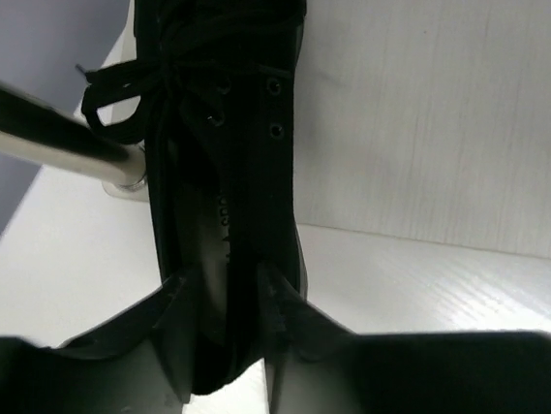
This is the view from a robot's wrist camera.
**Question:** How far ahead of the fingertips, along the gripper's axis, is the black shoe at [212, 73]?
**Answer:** 5.8 cm

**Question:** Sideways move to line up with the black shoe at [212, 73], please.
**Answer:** left: 0.6 cm

